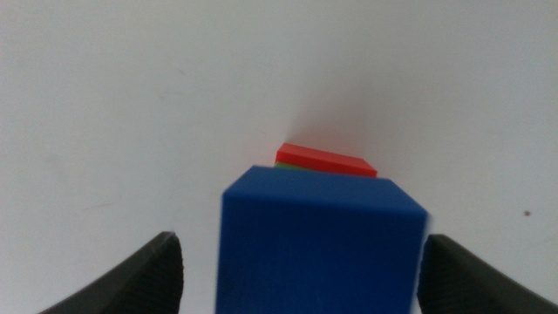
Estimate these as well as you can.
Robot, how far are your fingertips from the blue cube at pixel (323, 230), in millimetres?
13 millimetres
